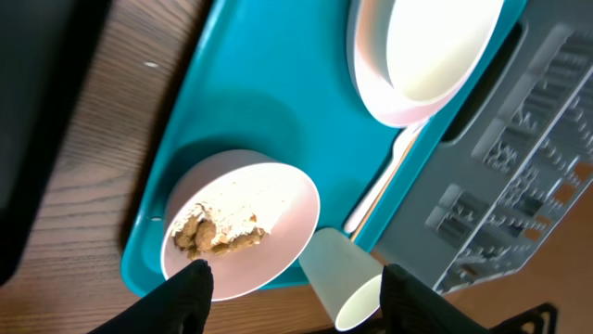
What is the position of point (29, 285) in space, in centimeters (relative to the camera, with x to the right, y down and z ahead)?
(-17.6, 7.7, 19.5)

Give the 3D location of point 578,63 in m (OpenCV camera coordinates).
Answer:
(0.271, -0.101, 0.288)

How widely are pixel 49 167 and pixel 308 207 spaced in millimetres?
174

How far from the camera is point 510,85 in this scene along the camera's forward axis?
0.323m

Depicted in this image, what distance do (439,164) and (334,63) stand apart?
205mm

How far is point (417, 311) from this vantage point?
0.224 feet

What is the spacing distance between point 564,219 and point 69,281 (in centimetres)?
108.2

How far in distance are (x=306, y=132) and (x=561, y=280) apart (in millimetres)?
936

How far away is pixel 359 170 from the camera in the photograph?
326mm

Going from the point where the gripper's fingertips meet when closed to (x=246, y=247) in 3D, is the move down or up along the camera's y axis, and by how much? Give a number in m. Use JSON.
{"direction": "down", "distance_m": 0.030}

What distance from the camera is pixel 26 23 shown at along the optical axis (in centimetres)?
13.4

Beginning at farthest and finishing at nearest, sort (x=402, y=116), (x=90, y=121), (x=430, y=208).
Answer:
1. (x=430, y=208)
2. (x=402, y=116)
3. (x=90, y=121)

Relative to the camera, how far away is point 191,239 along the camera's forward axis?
21.9 cm

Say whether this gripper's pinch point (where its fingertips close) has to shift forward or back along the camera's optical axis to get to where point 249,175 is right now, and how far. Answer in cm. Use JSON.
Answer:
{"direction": "forward", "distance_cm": 12.8}

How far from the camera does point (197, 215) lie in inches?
8.22

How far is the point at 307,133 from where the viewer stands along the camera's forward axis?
25.8 centimetres

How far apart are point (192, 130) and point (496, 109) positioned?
0.319 meters

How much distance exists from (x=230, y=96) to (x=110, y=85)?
0.070 meters

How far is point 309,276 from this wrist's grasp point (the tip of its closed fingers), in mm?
234

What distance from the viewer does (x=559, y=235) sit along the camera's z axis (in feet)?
2.669

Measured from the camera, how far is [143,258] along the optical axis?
0.746ft

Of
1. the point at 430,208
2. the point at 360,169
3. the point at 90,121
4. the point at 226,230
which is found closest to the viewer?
the point at 90,121

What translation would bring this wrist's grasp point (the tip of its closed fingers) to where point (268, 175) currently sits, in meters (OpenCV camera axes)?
(-0.021, -0.028, 0.133)

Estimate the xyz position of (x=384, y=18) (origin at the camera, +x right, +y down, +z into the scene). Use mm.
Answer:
(55, -94, 189)

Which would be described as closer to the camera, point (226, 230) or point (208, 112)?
point (208, 112)

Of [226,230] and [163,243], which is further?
[226,230]

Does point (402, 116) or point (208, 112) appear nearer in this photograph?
point (208, 112)
